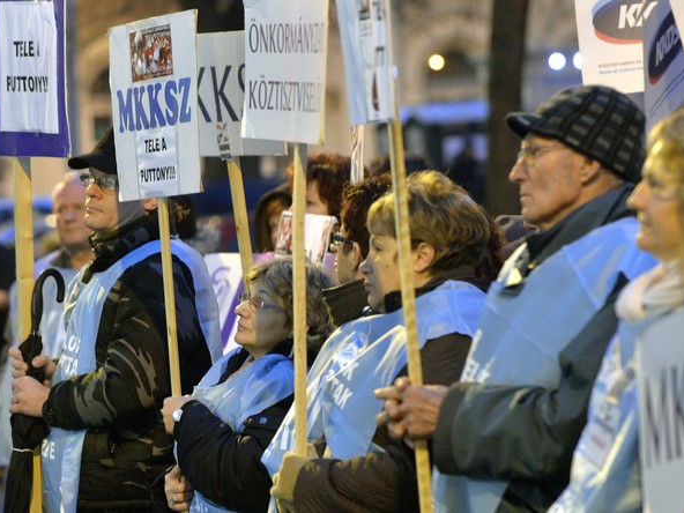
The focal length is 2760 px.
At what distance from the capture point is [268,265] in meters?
9.04

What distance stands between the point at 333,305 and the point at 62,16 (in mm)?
2727

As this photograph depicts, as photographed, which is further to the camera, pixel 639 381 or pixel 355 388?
pixel 355 388

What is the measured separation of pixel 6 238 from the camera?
3348 centimetres

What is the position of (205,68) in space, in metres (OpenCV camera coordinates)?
(-0.52, -0.71, 10.40)

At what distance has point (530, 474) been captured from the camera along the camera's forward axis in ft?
20.6

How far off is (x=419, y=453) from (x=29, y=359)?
3.67 metres

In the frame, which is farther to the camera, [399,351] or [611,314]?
[399,351]

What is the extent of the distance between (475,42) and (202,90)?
151 ft

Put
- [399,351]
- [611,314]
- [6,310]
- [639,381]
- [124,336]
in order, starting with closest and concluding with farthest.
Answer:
1. [639,381]
2. [611,314]
3. [399,351]
4. [124,336]
5. [6,310]

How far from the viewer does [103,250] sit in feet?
32.0

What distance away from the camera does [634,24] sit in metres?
10.3

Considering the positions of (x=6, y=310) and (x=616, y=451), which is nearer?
(x=616, y=451)

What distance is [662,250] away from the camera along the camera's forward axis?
18.0ft

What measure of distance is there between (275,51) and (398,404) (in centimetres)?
185

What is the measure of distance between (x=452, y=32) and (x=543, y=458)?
50.5m

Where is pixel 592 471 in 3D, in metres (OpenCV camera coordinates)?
(0.51, 0.44, 5.56)

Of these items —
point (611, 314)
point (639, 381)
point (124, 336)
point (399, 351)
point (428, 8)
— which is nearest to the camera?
point (639, 381)

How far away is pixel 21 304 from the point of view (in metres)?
10.6

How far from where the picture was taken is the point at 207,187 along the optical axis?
32.4 m

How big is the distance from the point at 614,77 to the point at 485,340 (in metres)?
4.01

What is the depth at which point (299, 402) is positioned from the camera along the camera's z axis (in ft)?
25.1

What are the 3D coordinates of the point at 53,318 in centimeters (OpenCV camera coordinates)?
(-145, 31, 1386)
